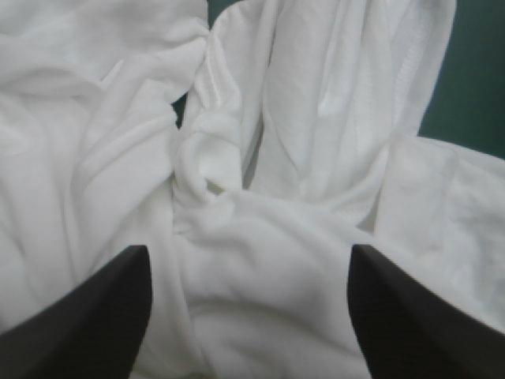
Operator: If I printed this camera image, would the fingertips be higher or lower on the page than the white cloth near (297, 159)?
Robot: Lower.
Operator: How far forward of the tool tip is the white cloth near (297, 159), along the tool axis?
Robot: 4.5cm.
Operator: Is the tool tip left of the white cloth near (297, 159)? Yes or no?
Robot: Yes.
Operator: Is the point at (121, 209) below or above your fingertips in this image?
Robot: Above.
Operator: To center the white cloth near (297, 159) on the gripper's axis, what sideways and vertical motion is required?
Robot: 1.8cm right, then 2.1cm up.
